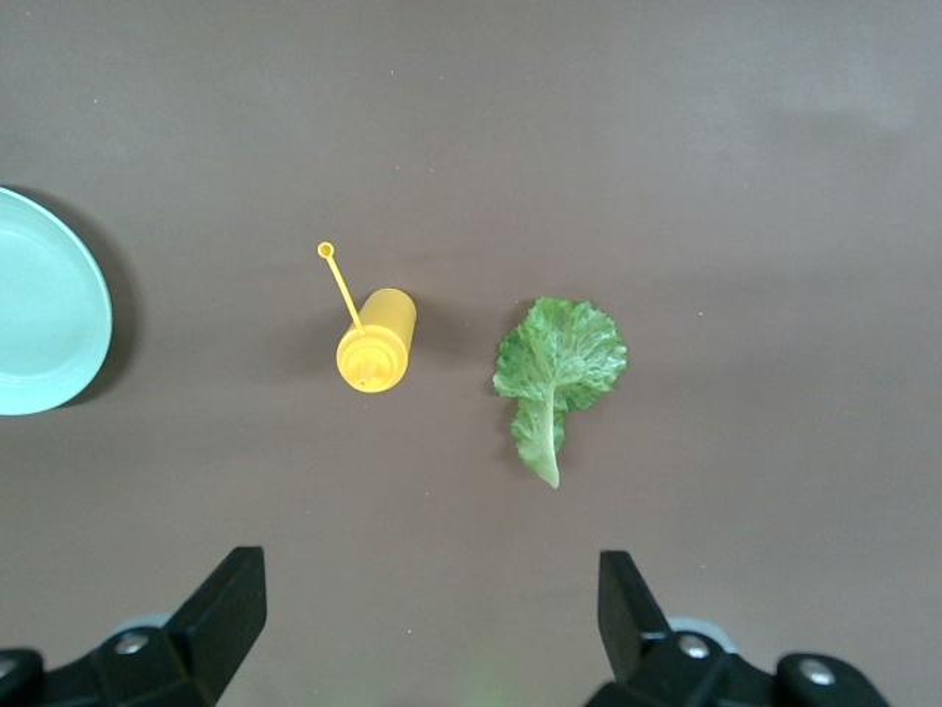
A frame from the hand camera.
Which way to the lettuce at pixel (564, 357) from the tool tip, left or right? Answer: right
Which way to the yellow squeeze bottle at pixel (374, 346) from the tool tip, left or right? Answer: left
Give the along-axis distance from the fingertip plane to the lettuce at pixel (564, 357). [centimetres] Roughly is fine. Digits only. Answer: 35
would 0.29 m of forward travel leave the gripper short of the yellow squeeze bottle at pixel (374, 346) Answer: No.
